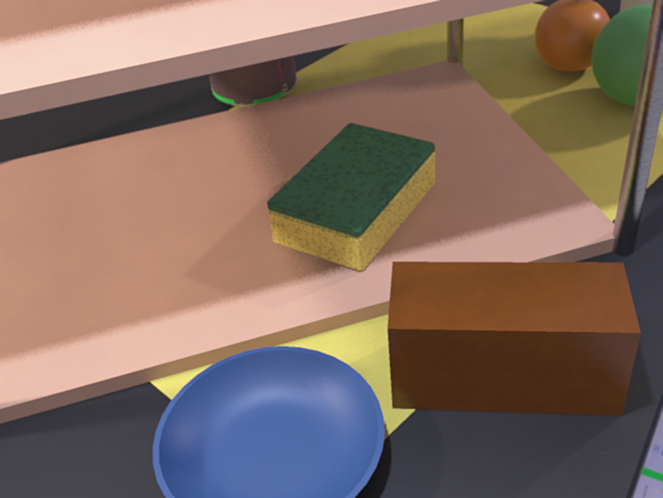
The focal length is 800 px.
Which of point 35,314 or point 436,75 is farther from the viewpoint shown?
point 436,75

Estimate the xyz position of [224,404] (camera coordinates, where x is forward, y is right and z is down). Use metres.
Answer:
(0.423, -0.056, 0.082)

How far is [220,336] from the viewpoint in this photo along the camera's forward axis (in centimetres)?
45.7

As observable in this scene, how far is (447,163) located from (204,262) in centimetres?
18.7

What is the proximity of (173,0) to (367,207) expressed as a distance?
16.6 centimetres

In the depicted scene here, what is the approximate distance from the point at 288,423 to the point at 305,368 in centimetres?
3.1

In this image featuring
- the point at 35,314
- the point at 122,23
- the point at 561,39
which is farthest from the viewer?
the point at 561,39

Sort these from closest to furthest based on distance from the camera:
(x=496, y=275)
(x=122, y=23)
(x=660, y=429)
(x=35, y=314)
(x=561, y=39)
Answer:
(x=122, y=23) → (x=496, y=275) → (x=35, y=314) → (x=561, y=39) → (x=660, y=429)

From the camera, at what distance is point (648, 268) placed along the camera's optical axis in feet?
1.592

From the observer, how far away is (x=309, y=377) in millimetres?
427

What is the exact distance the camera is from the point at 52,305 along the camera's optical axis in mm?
491

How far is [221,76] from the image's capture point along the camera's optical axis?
661 millimetres

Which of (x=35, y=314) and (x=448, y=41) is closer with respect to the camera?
(x=35, y=314)

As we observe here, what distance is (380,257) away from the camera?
0.497 m

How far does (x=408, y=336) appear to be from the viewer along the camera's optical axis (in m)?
0.384

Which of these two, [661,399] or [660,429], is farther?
[660,429]

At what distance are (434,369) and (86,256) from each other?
25.2 cm

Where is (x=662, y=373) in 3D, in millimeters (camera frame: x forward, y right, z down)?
(423, 174, 66)

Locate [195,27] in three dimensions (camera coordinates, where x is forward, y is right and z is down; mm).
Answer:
(362, -61, -99)

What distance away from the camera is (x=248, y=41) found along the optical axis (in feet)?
1.136

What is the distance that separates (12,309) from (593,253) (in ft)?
1.177

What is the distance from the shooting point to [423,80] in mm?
663

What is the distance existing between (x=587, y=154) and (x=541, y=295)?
226 mm
